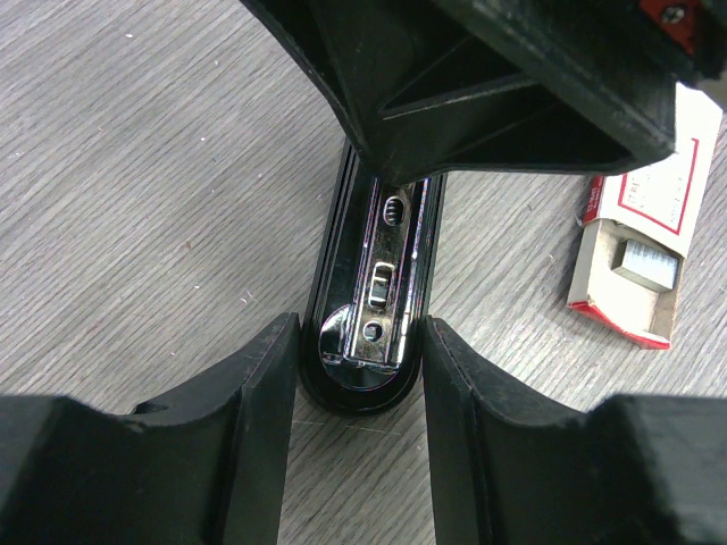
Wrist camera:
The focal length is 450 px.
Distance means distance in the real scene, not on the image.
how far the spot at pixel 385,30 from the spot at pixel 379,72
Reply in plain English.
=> It comes to 0.010 metres.
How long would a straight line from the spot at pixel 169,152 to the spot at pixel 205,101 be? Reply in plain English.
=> It comes to 0.024 metres.
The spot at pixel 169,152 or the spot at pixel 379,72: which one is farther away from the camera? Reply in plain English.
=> The farther one is the spot at pixel 169,152.
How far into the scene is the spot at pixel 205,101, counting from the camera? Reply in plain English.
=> It's roughly 0.169 metres from the lens.
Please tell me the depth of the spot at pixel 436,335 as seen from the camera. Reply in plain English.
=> That's 0.122 metres.
